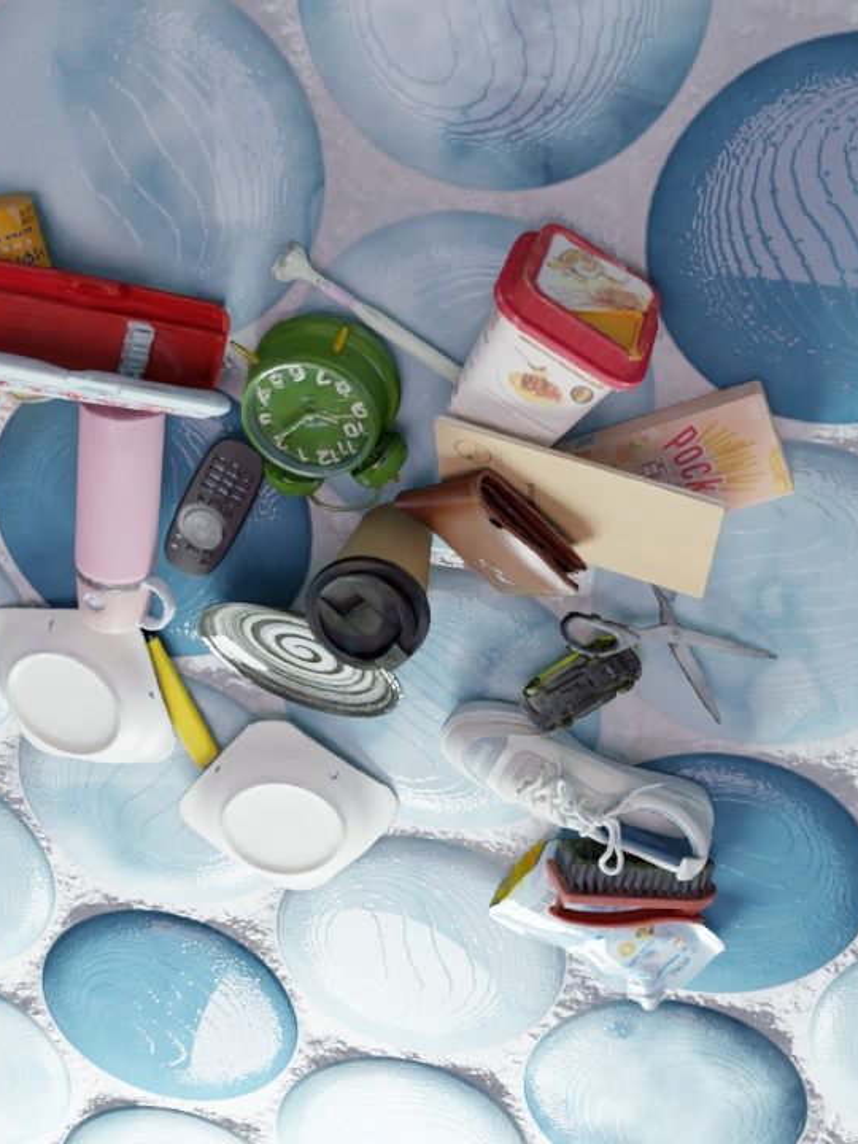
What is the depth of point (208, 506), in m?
1.148
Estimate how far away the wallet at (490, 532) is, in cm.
108.9
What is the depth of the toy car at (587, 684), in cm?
117.2
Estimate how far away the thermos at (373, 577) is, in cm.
109.7
